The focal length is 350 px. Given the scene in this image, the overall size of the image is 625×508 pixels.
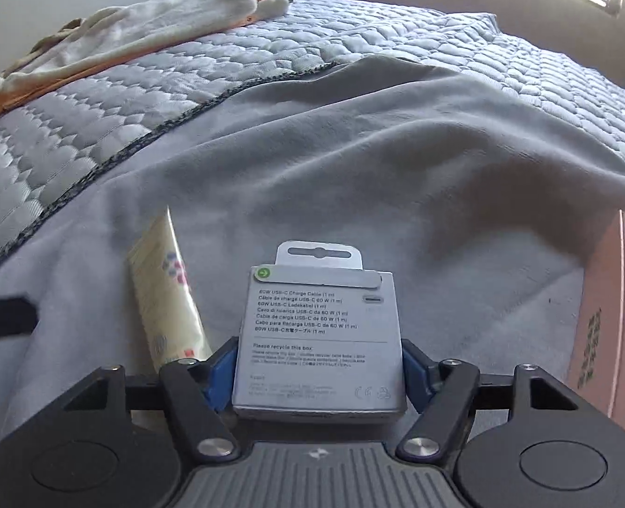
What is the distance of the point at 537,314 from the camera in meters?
0.17

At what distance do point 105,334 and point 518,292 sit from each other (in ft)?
0.80

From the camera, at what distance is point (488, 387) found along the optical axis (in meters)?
0.08

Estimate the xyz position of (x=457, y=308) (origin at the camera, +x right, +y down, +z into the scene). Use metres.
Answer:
(0.081, 0.030, 0.182)

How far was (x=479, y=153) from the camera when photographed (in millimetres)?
231

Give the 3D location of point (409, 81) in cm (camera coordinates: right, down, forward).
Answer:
(10.4, -18.9, 33.7)

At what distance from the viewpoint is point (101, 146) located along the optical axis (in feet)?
1.03

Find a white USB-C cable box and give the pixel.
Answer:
(321, 344)

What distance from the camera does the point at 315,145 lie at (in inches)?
10.41

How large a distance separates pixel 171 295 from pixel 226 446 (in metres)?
0.12

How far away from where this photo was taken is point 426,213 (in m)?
0.22

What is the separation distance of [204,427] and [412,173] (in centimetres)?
21.4

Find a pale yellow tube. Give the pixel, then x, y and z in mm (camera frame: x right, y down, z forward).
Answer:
(165,307), at (-74, 26, 162)

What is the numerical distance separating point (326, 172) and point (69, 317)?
190 mm

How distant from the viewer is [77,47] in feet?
1.90

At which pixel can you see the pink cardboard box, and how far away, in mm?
[608, 321], 122 mm

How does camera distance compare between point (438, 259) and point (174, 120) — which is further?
point (174, 120)

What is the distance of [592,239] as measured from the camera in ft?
0.65

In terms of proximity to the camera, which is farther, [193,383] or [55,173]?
[55,173]

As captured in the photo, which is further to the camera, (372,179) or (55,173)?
(55,173)
